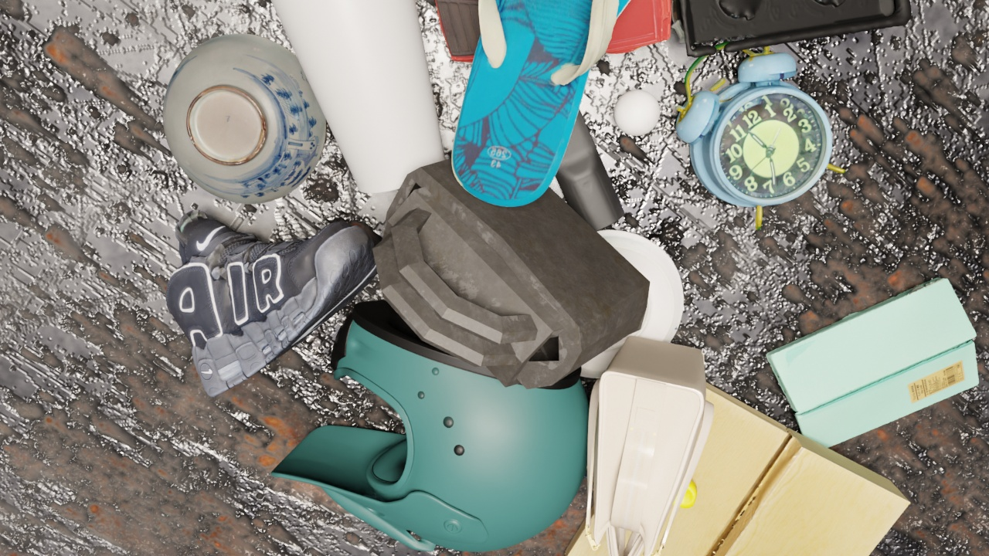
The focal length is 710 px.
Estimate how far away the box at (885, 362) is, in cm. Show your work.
Edge pixels: (789, 402), (972, 325)
Real size ≈ 20.1 cm
Size in the image = √((972 − 789)² + (402 − 325)²) = 199 px
Distance from the camera = focal length × real size ÷ size in the image = 710 × 20.1 ÷ 199 = 71.7 cm
